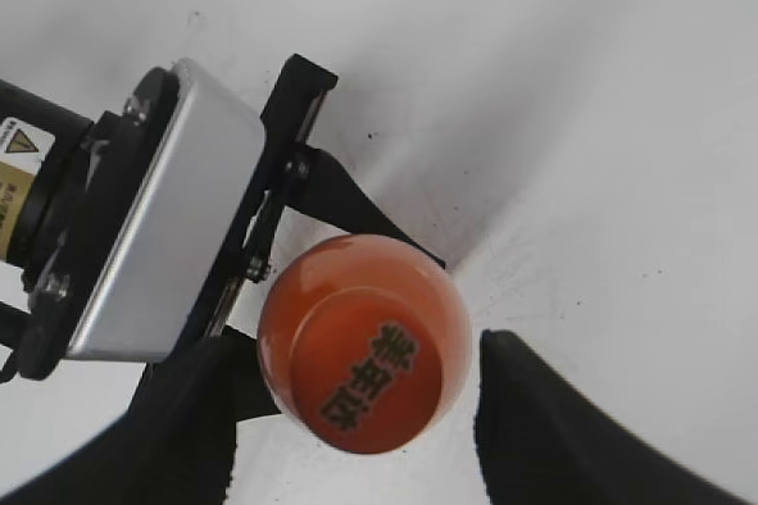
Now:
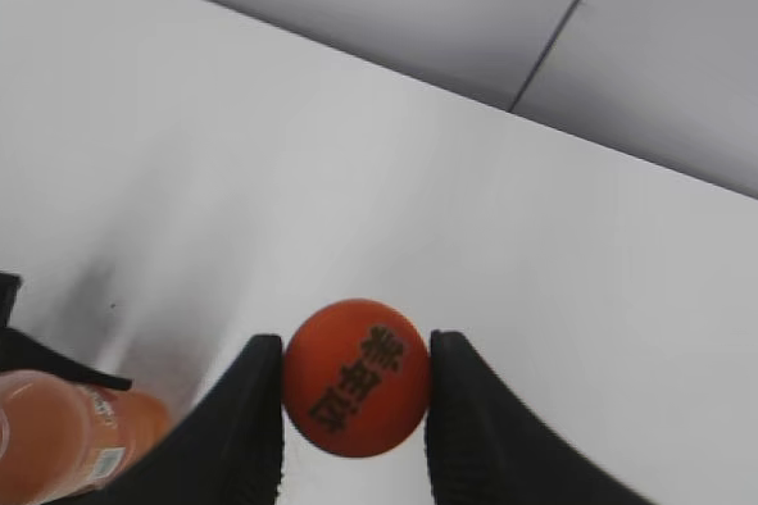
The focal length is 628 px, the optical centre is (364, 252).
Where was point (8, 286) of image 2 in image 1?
[320, 89]
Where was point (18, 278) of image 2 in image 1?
[336, 81]
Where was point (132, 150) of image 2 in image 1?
out of view
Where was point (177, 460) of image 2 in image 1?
on the gripper
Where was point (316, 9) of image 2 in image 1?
out of view
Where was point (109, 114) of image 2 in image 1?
out of view
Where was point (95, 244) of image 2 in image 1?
[366, 44]
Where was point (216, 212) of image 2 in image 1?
[533, 45]
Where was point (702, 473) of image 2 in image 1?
out of view
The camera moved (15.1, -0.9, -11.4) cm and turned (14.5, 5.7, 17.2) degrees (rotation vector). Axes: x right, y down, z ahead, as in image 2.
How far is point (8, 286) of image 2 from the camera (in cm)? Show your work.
Match in image 1: (320, 89)
Lens distortion: small
Corrected for the turn = (320, 89) rotated by (-14.5, -5.7, -17.2) degrees = (237, 277)
Parallax in x = 237 - 8 = 229 px
Pixels from centre = 237 - 364 = -127 px
Depth = (focal length * move right - pixels from centre * move ahead) / parallax = (628 * 15.1 - (-127) * (-11.4)) / 229 = (9482.8 - 1447.8) / 229 = 8035 / 229 = 35.1 cm
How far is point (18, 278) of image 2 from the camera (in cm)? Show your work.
Match in image 1: (336, 81)
Lens distortion: small
Corrected for the turn = (336, 81) rotated by (-14.5, -5.7, -17.2) degrees = (250, 265)
Parallax in x = 250 - 18 = 232 px
Pixels from centre = 250 - 364 = -114 px
Depth = (focal length * move right - pixels from centre * move ahead) / parallax = (628 * 15.1 - (-114) * (-11.4)) / 232 = (9482.8 - 1299.6) / 232 = 8183.2 / 232 = 35.3 cm
